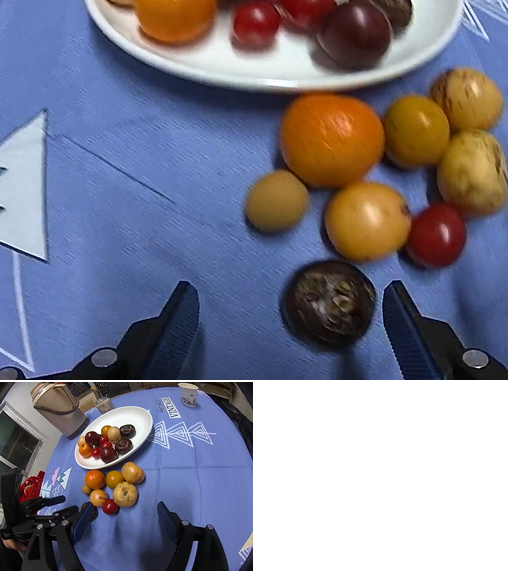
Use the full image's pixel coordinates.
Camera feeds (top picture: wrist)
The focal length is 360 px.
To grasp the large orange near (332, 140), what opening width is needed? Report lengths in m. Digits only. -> 0.047
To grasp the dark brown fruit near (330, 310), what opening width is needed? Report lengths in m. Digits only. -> 0.041
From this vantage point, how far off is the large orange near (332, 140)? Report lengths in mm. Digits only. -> 147
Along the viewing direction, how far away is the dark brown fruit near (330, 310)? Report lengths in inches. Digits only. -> 5.9
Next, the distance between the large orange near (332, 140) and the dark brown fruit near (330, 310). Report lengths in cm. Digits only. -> 7.2
